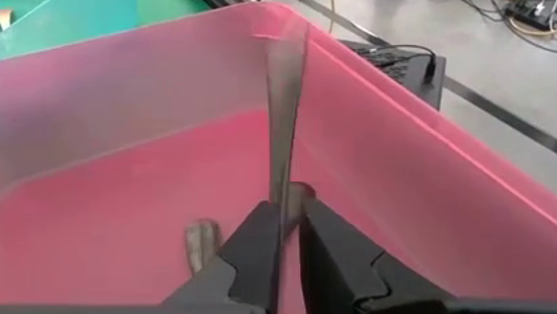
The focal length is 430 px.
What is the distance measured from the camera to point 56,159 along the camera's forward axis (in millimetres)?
219

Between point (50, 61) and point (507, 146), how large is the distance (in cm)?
165.7

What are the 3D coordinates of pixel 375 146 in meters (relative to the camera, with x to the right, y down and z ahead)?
(0.046, -0.005, 0.211)

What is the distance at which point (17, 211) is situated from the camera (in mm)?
208

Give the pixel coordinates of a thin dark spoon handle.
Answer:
(285, 105)

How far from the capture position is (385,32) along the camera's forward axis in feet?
7.15

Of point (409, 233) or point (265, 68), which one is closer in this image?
point (409, 233)

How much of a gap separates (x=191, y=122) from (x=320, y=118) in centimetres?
7.7

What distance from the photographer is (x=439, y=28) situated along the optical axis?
222.2 centimetres

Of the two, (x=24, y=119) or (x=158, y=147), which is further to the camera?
(x=158, y=147)

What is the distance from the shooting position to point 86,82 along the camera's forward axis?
21.4cm

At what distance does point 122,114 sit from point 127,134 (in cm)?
1.2

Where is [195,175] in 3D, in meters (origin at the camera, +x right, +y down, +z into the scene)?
(-0.046, 0.010, 0.234)

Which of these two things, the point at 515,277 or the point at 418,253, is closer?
the point at 515,277

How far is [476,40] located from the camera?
213.5 cm

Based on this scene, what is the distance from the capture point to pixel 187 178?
9.14 inches

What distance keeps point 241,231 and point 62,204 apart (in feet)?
0.54

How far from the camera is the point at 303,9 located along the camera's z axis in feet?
7.68
